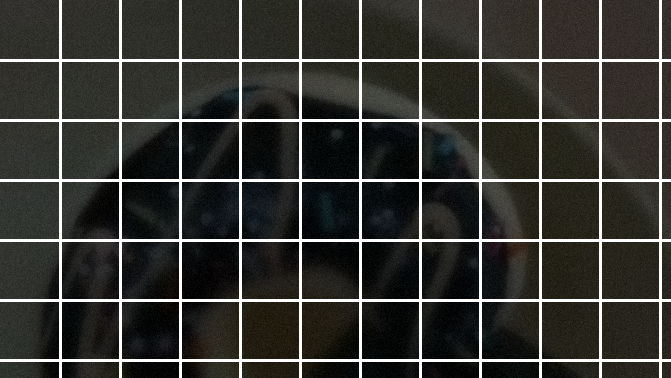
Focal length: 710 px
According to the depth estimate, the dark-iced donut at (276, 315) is 4 inches from the camera.
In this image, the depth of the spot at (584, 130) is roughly 5 inches.
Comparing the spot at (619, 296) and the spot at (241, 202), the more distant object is the spot at (619, 296).
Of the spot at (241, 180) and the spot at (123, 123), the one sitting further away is the spot at (123, 123).
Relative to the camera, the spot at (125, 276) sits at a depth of 4 inches.
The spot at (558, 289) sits 5 inches from the camera.
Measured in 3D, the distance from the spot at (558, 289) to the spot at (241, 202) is 3 inches.
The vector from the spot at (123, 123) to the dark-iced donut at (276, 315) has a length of 3 inches.
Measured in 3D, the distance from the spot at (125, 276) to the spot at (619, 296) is 3 inches.
